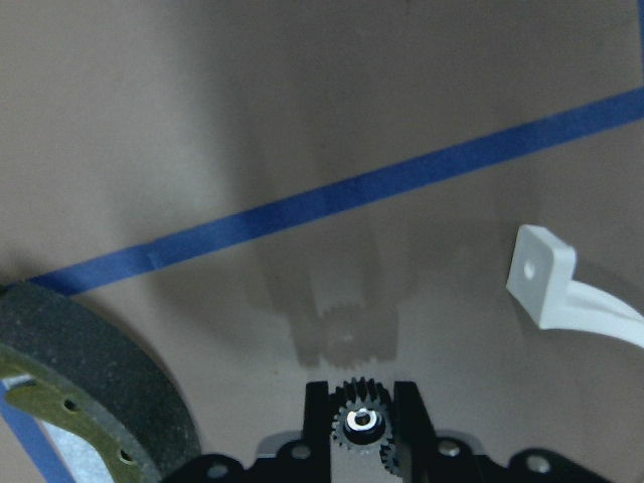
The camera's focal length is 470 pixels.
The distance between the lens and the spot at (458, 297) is 17 centimetres.
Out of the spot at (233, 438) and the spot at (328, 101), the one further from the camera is the spot at (233, 438).
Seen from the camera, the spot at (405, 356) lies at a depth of 17 centimetres.
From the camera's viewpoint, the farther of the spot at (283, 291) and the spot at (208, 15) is the spot at (283, 291).
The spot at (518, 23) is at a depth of 14 centimetres.
